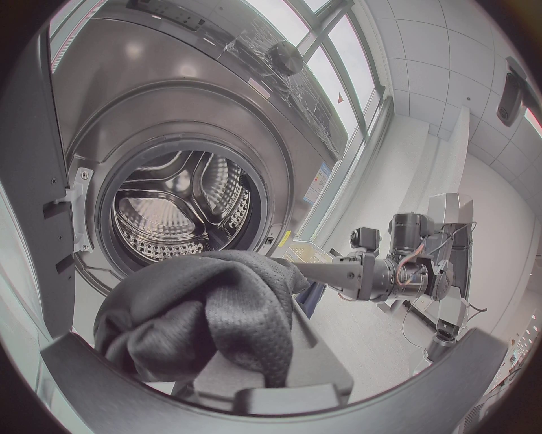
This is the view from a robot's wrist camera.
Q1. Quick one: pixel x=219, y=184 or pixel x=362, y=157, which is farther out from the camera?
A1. pixel x=362, y=157

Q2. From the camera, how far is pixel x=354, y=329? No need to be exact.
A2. 84 cm

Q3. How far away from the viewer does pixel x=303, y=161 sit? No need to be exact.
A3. 31 cm

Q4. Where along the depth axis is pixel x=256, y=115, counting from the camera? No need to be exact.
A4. 20 cm

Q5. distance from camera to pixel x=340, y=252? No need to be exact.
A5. 215 cm

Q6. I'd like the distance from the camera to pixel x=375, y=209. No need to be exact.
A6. 189 cm

